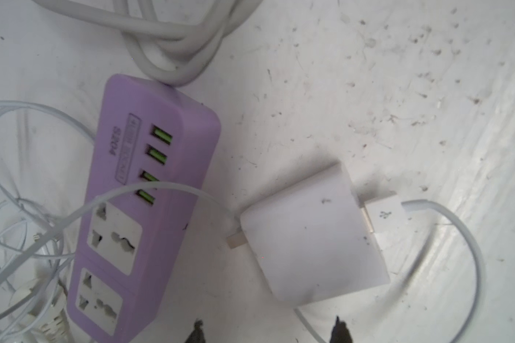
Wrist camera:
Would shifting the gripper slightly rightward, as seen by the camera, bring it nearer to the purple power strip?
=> no
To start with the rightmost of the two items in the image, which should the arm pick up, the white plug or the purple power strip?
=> the white plug
